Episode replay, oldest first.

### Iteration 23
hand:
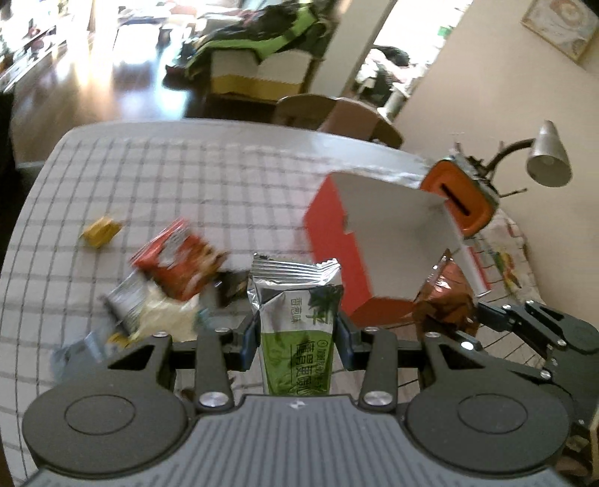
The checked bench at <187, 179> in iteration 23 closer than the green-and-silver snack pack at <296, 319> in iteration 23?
No.

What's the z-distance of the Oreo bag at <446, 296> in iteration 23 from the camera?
7.1 inches.


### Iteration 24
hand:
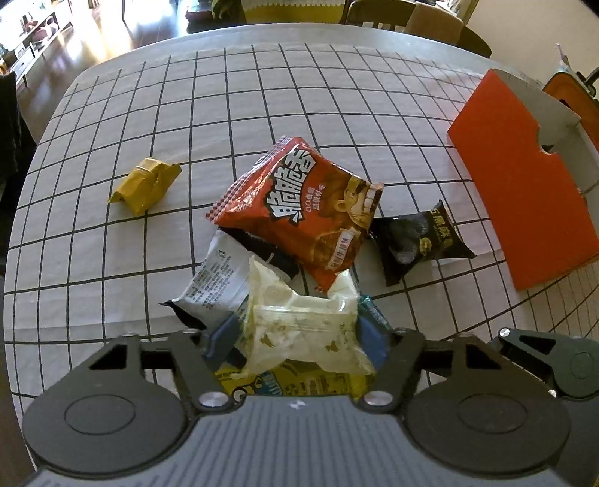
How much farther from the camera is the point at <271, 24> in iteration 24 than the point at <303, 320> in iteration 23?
8.7 inches.

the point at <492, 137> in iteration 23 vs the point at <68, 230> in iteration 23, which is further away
The point at <492, 137> in iteration 23.

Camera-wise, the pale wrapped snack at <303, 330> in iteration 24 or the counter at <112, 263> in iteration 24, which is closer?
The pale wrapped snack.

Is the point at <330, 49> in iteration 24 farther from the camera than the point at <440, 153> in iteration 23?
No.

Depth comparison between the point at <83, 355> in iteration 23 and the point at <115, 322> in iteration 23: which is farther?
The point at <115, 322> in iteration 23.

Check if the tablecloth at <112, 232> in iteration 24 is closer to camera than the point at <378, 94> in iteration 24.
Yes.

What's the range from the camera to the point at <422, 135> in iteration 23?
44.2 inches.

